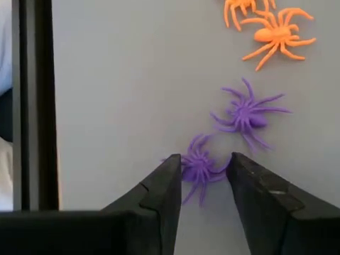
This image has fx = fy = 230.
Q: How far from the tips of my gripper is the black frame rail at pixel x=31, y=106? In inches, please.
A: Approximately 4.0 inches
